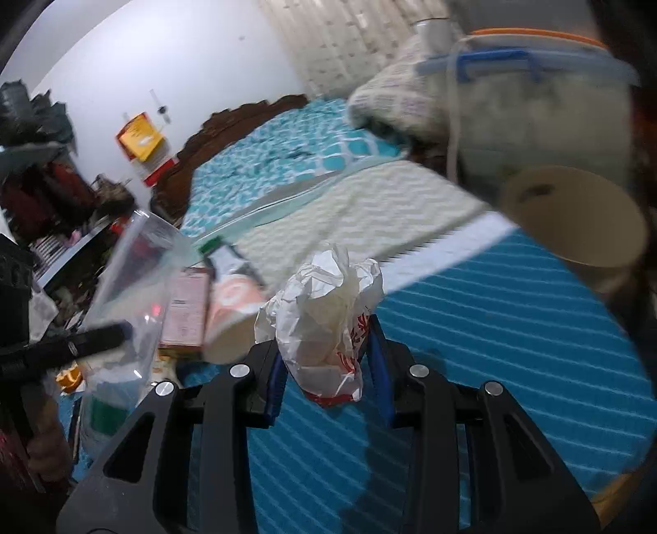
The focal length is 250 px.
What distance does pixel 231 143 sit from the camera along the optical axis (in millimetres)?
1998

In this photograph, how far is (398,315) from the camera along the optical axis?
0.197 metres

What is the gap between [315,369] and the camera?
0.082 m

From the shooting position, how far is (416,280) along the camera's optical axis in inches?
8.51

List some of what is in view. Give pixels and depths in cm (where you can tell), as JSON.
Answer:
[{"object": "blue blanket", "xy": [493, 349], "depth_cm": 13.5}, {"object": "pink box", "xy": [187, 308], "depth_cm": 25.9}, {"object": "beige bin", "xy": [575, 221]}, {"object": "crumpled white wrapper", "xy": [325, 312], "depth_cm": 8.5}]

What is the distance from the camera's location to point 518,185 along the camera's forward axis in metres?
0.268

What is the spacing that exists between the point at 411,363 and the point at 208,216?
3.463ft

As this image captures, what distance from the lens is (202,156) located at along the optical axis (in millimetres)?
1957

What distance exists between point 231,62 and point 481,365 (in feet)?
8.956

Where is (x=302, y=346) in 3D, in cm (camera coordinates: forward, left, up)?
(8.2, 0.9, -2.8)

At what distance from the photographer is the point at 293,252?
0.362 metres

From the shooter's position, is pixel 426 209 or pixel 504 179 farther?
pixel 504 179

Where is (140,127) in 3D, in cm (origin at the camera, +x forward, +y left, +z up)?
(158.9, 172.6, 126.0)

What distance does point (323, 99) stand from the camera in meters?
2.044

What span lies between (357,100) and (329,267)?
674 millimetres

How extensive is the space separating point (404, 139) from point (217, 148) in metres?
1.926

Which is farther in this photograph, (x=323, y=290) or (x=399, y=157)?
(x=399, y=157)

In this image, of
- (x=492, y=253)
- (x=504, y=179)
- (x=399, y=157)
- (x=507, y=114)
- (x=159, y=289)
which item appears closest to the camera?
(x=159, y=289)
